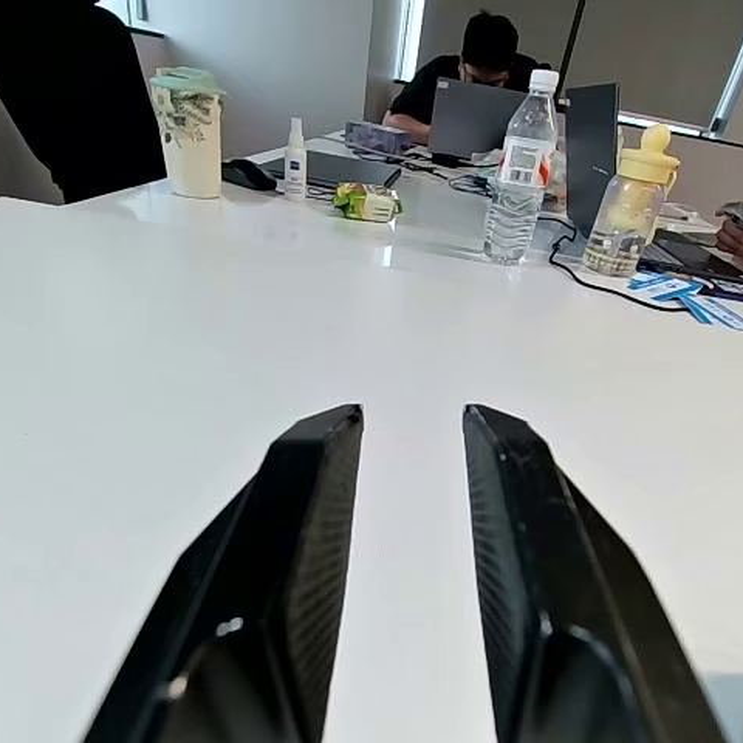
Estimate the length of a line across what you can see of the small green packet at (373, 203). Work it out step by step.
Real size ≈ 9.7 cm
Edges: (335, 199), (401, 207)
Size in the image = √((401 - 335)² + (207 - 199)²) = 66 px
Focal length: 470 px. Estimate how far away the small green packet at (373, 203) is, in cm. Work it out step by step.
Depth = focal length × real size / size in the image = 470 × 9.7 / 66 = 69.1 cm
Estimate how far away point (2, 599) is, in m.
0.173
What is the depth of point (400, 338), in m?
0.396
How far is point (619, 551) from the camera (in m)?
0.062
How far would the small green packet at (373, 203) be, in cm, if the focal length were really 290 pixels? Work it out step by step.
Depth = focal length × real size / size in the image = 290 × 9.7 / 66 = 42.6 cm
